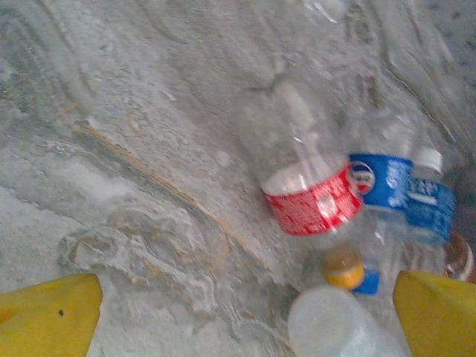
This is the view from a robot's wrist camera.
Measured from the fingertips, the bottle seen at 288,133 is 103 millimetres away.
